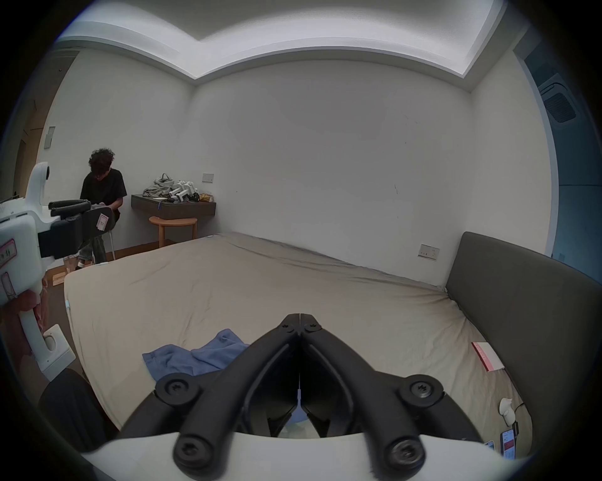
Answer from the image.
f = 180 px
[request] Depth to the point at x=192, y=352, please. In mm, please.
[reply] Around 356 millimeters.
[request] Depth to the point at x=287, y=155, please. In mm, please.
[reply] Around 1386 millimeters.
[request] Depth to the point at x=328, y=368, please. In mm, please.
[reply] Around 61 millimeters.
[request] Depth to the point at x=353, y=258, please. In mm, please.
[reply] Around 1371 millimeters.
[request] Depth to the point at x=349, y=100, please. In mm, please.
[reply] Around 1138 millimeters.
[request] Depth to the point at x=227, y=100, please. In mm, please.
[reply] Around 1460 millimeters.
